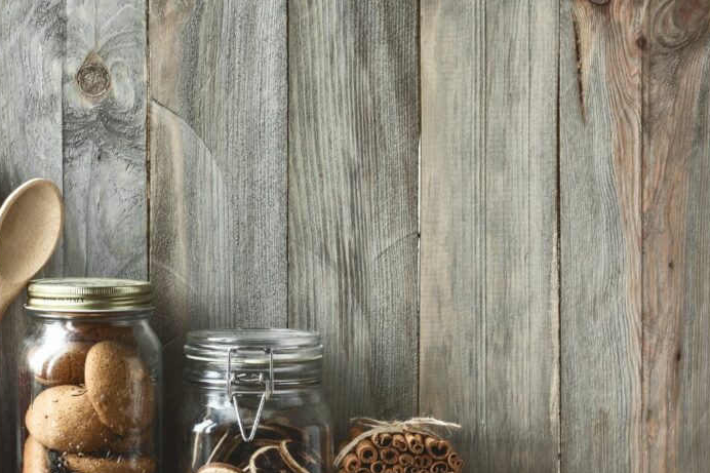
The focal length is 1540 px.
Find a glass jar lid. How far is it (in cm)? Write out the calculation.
Location: (252, 364)
Endpoints: (185, 367), (320, 363)
Span in pixels = sqrt((320 - 185)^2 + (367 - 363)^2) = 135 px
True span ≈ 8.9 cm
Depth = focal length * true span / span in pixels = 1540 * 8.9 / 135 = 101.5 cm
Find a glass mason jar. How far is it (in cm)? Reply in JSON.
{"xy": [90, 408], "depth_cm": 97.8}
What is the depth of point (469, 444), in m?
1.07
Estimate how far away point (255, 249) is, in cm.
107.1
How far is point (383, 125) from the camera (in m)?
1.07
